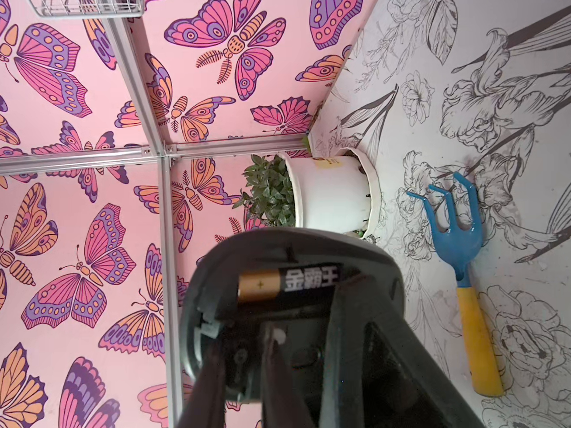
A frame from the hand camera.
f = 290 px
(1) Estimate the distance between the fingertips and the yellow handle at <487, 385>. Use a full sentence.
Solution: From the end effector fingertips to the yellow handle at <487, 385> it is 35.4 centimetres.
